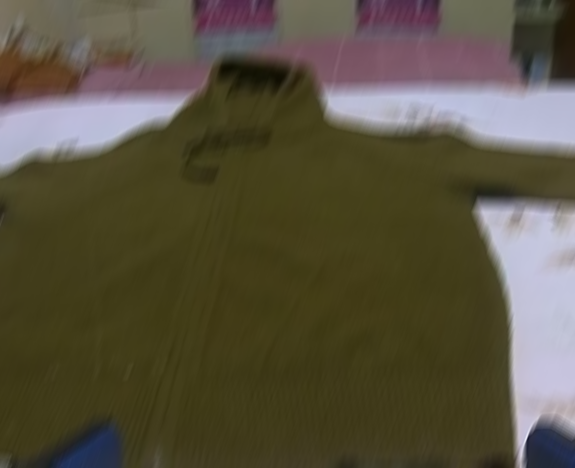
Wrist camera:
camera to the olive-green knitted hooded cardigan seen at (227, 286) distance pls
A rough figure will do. Around 41 cm.
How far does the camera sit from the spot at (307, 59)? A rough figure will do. Around 201 cm.
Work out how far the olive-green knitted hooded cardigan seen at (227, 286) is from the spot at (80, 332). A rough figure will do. Around 10 cm.
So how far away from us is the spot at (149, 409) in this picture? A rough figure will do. Around 31 cm.
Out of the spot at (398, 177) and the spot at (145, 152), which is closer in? The spot at (398, 177).
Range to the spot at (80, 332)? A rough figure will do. Around 39 cm.
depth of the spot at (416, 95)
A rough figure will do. Around 86 cm.
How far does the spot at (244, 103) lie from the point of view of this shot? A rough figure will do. Around 80 cm.
